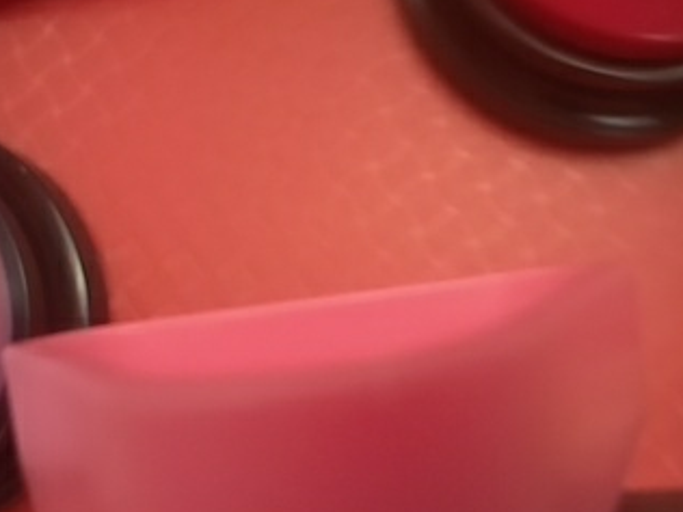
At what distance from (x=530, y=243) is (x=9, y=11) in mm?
121

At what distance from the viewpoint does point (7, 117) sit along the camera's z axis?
156 millimetres

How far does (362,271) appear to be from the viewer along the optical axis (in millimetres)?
146

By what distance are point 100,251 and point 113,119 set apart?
2.8cm

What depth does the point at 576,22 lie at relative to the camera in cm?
11.8

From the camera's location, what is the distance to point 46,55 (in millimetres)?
156

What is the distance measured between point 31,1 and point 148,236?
0.057 meters

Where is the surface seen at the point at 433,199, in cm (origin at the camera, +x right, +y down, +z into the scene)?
(1.9, -1.2, 14.6)

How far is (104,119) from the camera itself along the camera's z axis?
0.505 feet

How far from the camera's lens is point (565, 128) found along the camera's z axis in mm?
138

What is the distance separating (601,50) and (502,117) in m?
0.029

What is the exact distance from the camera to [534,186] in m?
0.145

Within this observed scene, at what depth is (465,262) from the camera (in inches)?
5.68

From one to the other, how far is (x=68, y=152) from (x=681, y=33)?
0.120 metres

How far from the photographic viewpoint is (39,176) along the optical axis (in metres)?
0.150

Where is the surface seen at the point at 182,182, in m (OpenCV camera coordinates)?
(-0.033, -0.015, 0.151)

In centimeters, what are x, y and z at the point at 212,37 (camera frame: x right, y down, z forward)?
(-2.7, -4.5, 15.4)
